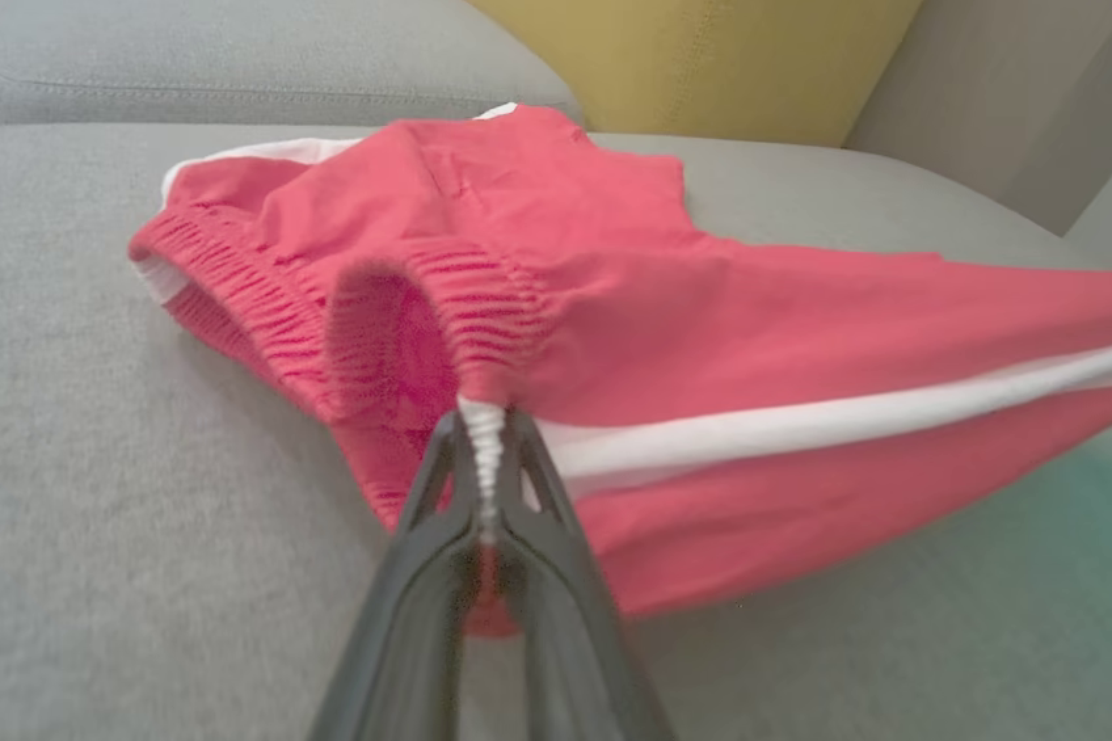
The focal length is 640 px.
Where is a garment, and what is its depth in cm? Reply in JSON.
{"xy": [788, 396], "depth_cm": 13.9}
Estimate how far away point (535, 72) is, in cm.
67.3
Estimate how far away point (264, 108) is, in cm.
51.7
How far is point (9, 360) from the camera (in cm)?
18.6
